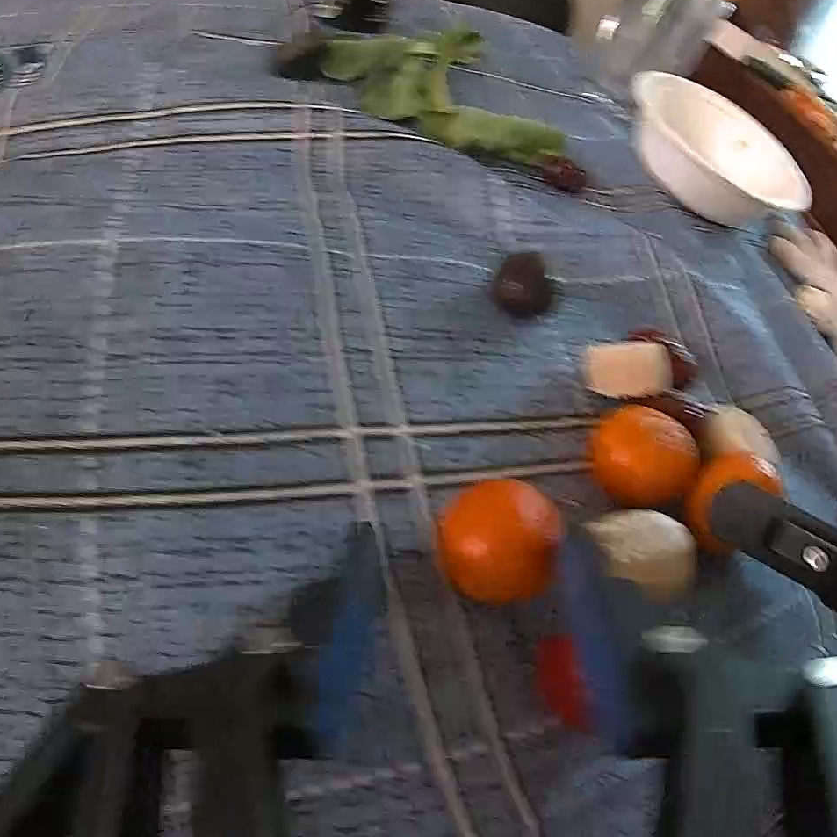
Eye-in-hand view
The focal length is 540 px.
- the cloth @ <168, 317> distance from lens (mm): 139
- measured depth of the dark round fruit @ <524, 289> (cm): 18.9
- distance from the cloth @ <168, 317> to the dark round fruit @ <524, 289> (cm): 11.9
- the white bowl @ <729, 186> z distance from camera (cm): 29.6
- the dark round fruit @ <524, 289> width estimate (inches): 0.9
